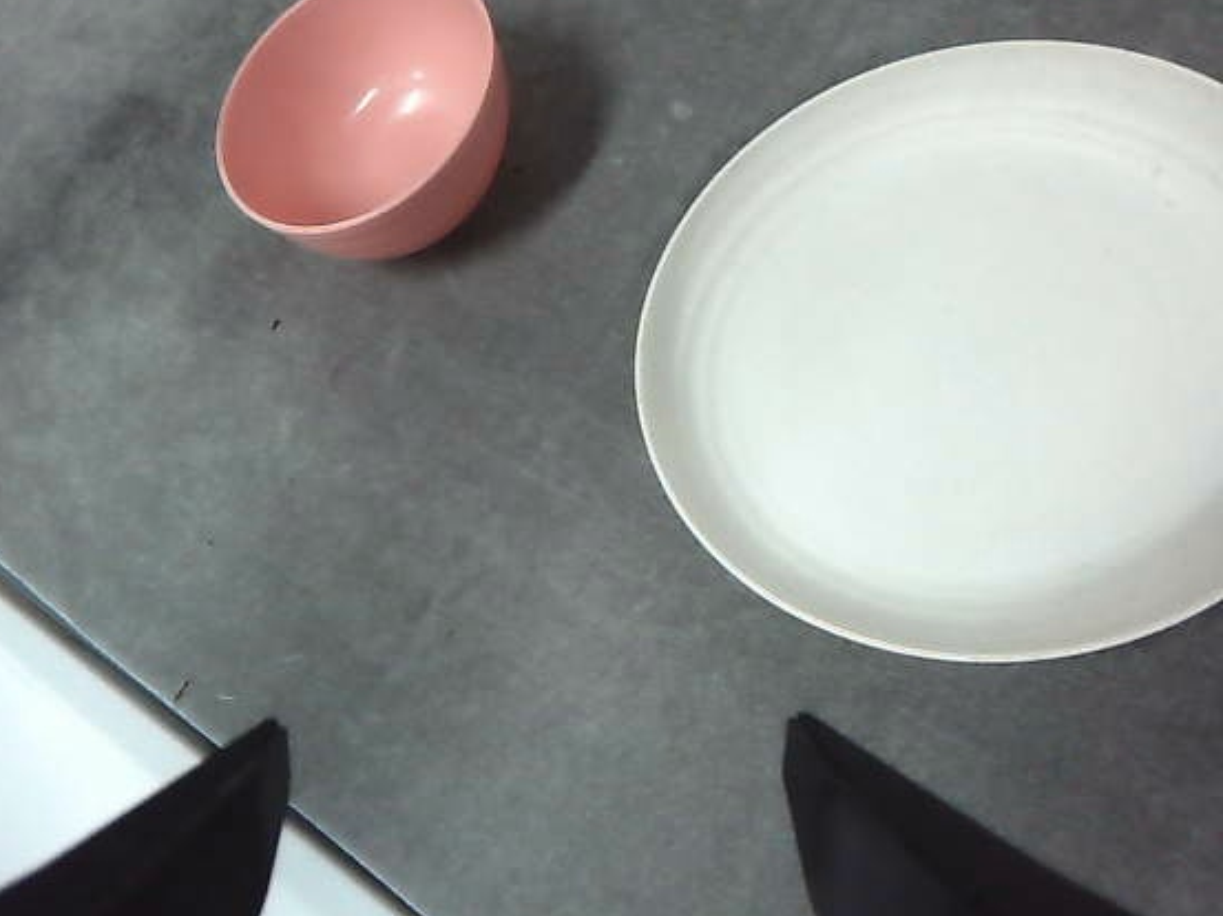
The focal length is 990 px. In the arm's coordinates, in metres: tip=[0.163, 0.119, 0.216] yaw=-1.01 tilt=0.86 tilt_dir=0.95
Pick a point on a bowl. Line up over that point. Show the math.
Bowl: pixel (366, 113)
Where the gripper would land: (801, 861)
Gap right in the picture ≈ -0.147 m
Gap up in the picture ≈ 0.304 m
Picture right, in the arm's axes = (cos(yaw), sin(yaw)) = (cos(-1.01), sin(-1.01)) = (0.532, -0.847)
Picture up, in the arm's axes = (-sin(yaw), cos(yaw)) = (0.847, 0.532)
Move = gap right × picture right + gap up × picture up = -0.147 × (0.532, -0.847) + 0.304 × (0.847, 0.532) = (0.179, 0.286) m
Target = tip + move = (0.163, 0.119) + (0.179, 0.286) = (0.342, 0.405) m
Distance to move = √(0.179² + 0.286²) = 0.337 m
Lined up to begin with (within 0.02 m)? 0.337 ≥ 0.02, so no
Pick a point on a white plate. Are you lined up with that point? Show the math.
White plate: pixel (929, 330)
Where the gripper would land: (801, 861)
Gap right in the picture ≈ 0.058 m
Gap up in the picture ≈ 0.158 m
Picture right, in the arm's axes = (cos(yaw), sin(yaw)) = (cos(-1.01), sin(-1.01)) = (0.532, -0.847)
Picture up, in the arm's axes = (-sin(yaw), cos(yaw)) = (0.847, 0.532)
Move = gap right × picture right + gap up × picture up = 0.058 × (0.532, -0.847) + 0.158 × (0.847, 0.532) = (0.165, 0.035) m
Target = tip + move = (0.163, 0.119) + (0.165, 0.035) = (0.328, 0.154) m
Distance to move = √(0.165² + 0.035²) = 0.169 m
Lined up (within 0.02 m)? 0.169 ≥ 0.02, so no
